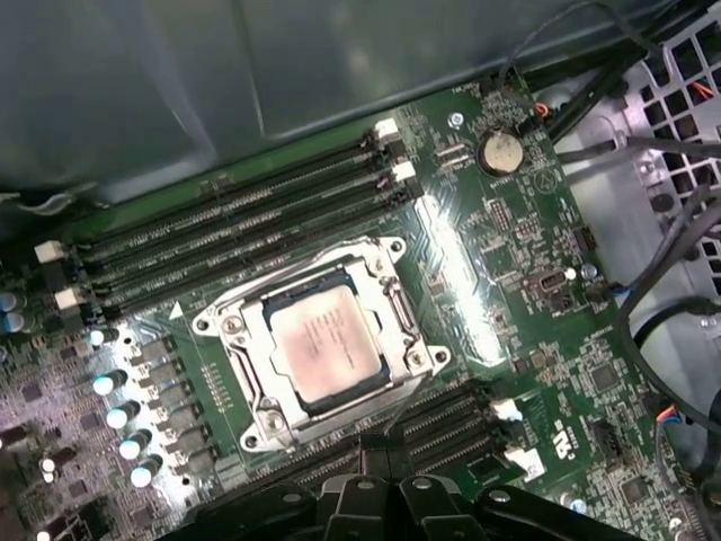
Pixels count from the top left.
**Question:** Looking at this photo, is the green motherboard located at column 496, row 283 or the surface at column 219, row 54 farther from where the picture was taken? Answer in a sentence.
**Answer:** Of the pair the green motherboard located at column 496, row 283 and the surface at column 219, row 54, the one farther out is the green motherboard located at column 496, row 283.

**Question:** What's the camera's distance to the cpu cover located at column 239, row 363? Answer in a sentence.
**Answer:** The cpu cover located at column 239, row 363 lies at roughly 196 millimetres from the camera.

**Question:** How far do you reckon the surface at column 506, row 116 is from the cpu cover located at column 239, row 363? Answer in a sentence.
**Answer:** From the surface at column 506, row 116 to the cpu cover located at column 239, row 363 it is 175 millimetres.

**Question:** What's the depth to the surface at column 277, row 414? Answer in a sentence.
**Answer:** In camera coordinates, the surface at column 277, row 414 has a depth of 194 millimetres.

**Question:** For this image, determine the depth of the surface at column 194, row 515. Answer in a sentence.
**Answer:** The distance from the camera to the surface at column 194, row 515 is 189 millimetres.

**Question:** Could you estimate how far the surface at column 560, row 445 is from the camera? Answer in a sentence.
**Answer:** The surface at column 560, row 445 has a depth from the camera of 218 millimetres.

**Question:** Need depth of the surface at column 132, row 318 from the camera. Answer in a sentence.
**Answer:** The camera sees the surface at column 132, row 318 at a depth of 193 millimetres.

